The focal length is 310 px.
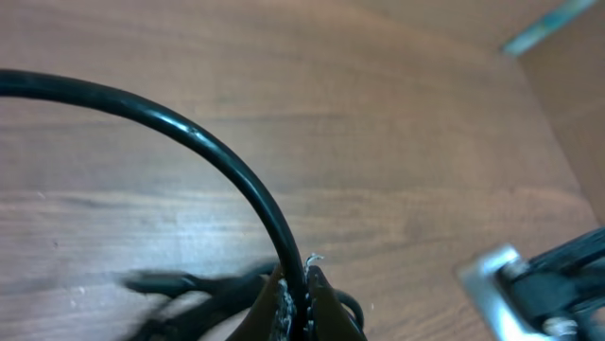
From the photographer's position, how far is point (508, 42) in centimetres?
76.0

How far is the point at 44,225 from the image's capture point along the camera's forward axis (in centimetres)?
25.4

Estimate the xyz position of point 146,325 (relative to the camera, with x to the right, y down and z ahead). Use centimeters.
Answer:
(-13.3, 13.0, 25.7)

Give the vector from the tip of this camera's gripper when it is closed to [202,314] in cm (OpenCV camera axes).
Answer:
(-8.8, 9.2, 17.3)

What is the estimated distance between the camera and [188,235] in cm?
29.9

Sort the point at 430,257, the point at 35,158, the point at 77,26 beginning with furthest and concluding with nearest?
the point at 430,257
the point at 77,26
the point at 35,158

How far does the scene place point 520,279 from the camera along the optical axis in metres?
0.100

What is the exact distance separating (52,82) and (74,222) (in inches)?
10.22

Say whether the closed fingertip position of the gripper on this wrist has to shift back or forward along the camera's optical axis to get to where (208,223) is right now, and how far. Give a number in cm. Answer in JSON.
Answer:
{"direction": "forward", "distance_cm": 21.6}

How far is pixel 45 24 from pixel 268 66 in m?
0.247

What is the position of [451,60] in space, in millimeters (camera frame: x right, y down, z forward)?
(312, -234, 645)

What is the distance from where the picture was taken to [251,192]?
0.254ft

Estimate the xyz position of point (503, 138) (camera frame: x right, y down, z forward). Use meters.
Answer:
(0.401, -0.065, 0.611)

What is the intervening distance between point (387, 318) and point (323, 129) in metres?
0.248

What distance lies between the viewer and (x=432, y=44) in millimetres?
639

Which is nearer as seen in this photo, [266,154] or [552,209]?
[266,154]

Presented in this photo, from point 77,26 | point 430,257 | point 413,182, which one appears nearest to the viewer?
point 77,26

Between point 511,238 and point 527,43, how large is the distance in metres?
0.545

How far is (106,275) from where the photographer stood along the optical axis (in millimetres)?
259

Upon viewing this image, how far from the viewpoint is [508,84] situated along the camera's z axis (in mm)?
713

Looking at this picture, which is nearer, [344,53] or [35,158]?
[35,158]

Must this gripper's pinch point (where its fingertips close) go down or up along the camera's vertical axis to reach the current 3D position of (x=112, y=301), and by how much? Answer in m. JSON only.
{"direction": "down", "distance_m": 0.075}

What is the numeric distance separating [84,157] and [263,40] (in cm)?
27.7

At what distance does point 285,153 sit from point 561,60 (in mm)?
734

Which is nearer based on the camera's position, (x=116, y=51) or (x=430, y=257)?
(x=116, y=51)

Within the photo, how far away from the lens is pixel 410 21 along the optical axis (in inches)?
25.03

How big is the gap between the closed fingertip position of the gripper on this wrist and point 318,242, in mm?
264
